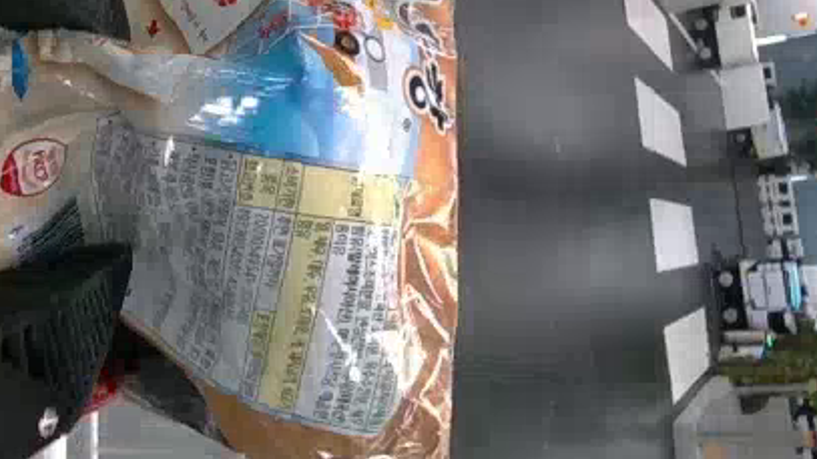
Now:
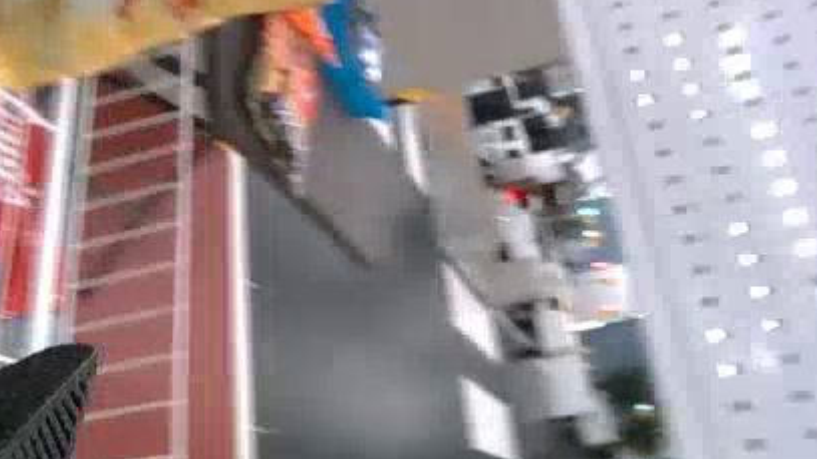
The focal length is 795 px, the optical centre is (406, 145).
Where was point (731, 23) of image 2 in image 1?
out of view
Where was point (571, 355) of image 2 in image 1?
[750, 67]
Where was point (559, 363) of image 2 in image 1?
[736, 75]
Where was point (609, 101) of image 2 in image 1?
out of view
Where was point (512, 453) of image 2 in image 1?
[685, 158]
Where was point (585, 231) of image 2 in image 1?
out of view
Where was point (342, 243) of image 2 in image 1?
out of view
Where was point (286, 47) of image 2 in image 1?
out of view
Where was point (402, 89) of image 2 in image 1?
out of view
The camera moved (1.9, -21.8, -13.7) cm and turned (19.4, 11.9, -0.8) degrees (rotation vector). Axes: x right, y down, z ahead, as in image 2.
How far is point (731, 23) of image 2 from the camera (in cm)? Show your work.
Same point in image 1: out of view, so can't triangulate
Depth ~ 42.4 cm
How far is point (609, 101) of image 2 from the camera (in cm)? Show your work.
Same point in image 1: out of view, so can't triangulate
Depth ~ 42.5 cm
